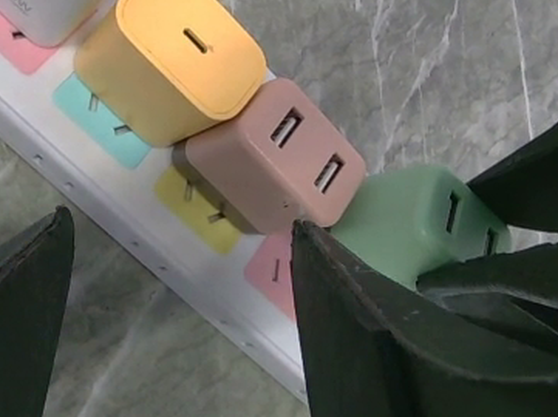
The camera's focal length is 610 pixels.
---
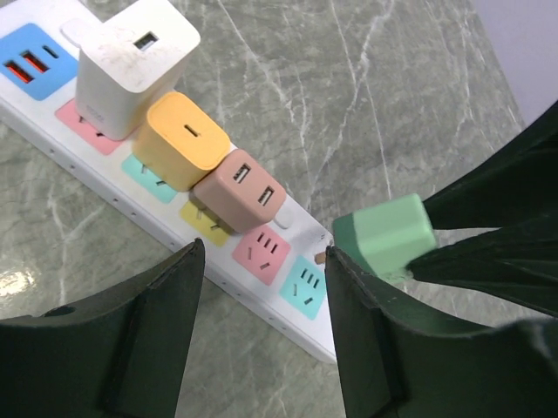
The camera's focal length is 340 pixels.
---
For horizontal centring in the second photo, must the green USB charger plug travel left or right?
left
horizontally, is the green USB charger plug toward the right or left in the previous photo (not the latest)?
right
